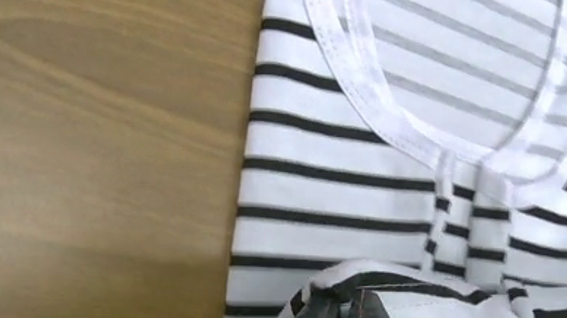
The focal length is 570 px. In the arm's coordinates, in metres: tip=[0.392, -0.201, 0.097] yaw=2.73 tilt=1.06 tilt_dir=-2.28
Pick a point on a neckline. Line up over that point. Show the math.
Neckline: at (352, 54)
Where the gripper would land: (259, 299)
Gap right in the image ~ 0.034 m
Gap up in the image ~ 0.099 m
Image right, in the arm's axes = (cos(yaw), sin(yaw)) = (cos(2.73), sin(2.73)) = (-0.916, 0.400)
Image up, in the arm's axes = (-sin(yaw), cos(yaw)) = (-0.400, -0.916)
Move = gap right * image right + gap up * image up = 0.034 * (-0.916, 0.400) + 0.099 * (-0.400, -0.916) = (-0.071, -0.077) m
Target = tip + move = (0.392, -0.201) + (-0.071, -0.077) = (0.321, -0.278) m
Distance to move = sqrt((-0.071)**2 + (-0.077)**2) = 0.105 m
Lined up to begin with (within 0.02 m)? 0.105 >= 0.02, so no
